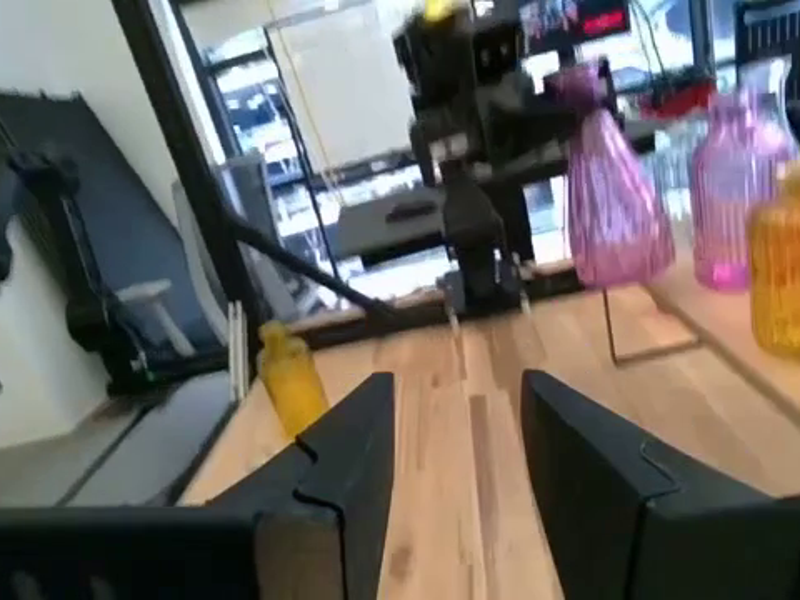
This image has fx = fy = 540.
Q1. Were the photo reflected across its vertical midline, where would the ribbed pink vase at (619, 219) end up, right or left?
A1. Left

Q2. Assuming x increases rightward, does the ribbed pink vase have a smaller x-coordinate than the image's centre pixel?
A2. No

